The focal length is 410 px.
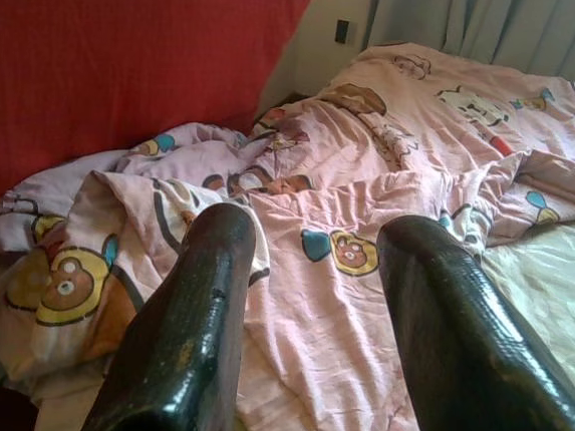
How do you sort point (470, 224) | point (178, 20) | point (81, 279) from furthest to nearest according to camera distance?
point (470, 224), point (178, 20), point (81, 279)

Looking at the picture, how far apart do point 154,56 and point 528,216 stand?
2.127ft

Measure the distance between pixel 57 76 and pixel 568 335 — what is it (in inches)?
27.77

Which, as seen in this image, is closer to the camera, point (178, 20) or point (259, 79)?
point (178, 20)

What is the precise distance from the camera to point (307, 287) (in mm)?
502

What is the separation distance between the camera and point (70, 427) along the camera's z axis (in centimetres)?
41.2

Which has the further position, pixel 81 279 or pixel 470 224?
pixel 470 224

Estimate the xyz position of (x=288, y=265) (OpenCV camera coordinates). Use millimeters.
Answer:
(2, 63, 515)

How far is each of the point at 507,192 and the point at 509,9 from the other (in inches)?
37.16

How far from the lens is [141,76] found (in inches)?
21.14

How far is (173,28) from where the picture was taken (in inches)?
20.29

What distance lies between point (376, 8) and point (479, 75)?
0.489 m

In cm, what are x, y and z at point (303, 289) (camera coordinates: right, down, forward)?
(2.0, 9.1, 49.8)

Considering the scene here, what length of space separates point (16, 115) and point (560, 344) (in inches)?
27.77

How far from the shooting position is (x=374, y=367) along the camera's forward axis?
1.444ft

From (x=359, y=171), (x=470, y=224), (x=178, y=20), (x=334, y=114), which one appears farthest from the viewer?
(x=334, y=114)

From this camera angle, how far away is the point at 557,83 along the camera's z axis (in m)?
1.165

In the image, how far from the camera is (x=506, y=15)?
1.307m

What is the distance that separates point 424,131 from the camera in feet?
2.967

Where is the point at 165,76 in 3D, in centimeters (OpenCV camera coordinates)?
(-17.5, -19.9, 57.6)

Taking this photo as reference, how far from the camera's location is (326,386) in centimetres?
41.9

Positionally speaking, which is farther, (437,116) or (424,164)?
(437,116)

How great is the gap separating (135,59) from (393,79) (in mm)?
802
